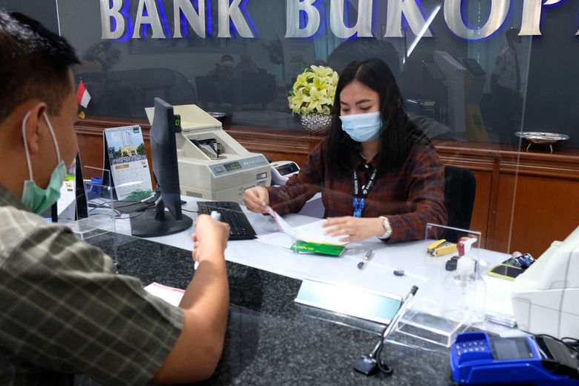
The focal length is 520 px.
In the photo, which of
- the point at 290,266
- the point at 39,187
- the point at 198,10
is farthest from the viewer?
the point at 198,10

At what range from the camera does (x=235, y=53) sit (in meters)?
2.35

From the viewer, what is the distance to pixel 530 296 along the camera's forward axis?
110cm

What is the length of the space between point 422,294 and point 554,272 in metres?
0.31

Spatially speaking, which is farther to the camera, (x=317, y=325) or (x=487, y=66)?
(x=487, y=66)

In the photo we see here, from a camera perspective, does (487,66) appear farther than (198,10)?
No

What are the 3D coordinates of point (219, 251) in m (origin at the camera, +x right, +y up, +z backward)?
(-0.16, -0.14, -1.19)

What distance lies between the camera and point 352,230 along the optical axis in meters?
1.69

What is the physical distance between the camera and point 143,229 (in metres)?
1.85

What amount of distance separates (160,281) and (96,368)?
24.2 inches

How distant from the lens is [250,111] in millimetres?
2467

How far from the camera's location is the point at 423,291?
1280 millimetres

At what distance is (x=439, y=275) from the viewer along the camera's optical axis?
4.25 ft

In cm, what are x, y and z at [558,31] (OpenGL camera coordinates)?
(159, 95, -306)

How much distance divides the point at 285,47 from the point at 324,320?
4.05ft

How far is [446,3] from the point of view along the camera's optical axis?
63.8 inches

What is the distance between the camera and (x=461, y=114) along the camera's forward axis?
1699mm

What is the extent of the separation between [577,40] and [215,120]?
7.17 ft

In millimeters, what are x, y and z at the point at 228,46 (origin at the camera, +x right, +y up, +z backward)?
(-282, 677, -2431)

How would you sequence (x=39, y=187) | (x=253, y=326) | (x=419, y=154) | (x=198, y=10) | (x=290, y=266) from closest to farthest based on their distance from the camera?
(x=39, y=187), (x=253, y=326), (x=290, y=266), (x=419, y=154), (x=198, y=10)

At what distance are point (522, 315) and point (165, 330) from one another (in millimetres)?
776

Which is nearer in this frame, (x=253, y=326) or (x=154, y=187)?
(x=253, y=326)

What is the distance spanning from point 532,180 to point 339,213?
4.82ft
